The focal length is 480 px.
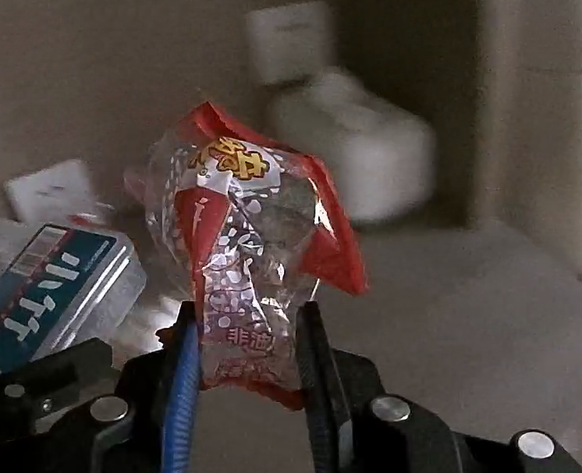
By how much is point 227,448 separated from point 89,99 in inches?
14.42

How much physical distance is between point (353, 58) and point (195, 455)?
17.58 inches

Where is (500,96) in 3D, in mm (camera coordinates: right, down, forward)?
(180, -115, 369)

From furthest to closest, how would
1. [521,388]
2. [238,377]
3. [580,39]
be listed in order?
1. [580,39]
2. [521,388]
3. [238,377]

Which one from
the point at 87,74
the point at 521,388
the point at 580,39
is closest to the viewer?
the point at 521,388

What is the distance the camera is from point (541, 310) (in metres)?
0.350

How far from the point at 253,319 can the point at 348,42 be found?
480 mm

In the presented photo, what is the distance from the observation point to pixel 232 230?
0.123 m

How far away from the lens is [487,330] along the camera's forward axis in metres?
0.345

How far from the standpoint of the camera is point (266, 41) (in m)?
0.498

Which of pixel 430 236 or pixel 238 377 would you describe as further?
pixel 430 236

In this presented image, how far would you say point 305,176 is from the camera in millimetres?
130

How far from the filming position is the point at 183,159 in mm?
128

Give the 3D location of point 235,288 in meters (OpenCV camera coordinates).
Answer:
(-0.014, 0.013, 0.120)

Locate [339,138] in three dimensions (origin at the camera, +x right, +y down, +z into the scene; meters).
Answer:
(0.044, -0.087, 0.423)

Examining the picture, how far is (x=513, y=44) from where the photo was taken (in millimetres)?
348

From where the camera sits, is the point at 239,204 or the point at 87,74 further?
the point at 87,74

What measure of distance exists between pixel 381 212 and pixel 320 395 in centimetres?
38.1

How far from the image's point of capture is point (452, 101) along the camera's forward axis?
40.3 centimetres

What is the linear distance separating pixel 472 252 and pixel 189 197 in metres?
0.353

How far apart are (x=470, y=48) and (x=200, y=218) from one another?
327 millimetres

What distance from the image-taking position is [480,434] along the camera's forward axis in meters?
0.276

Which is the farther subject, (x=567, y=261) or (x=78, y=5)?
(x=567, y=261)
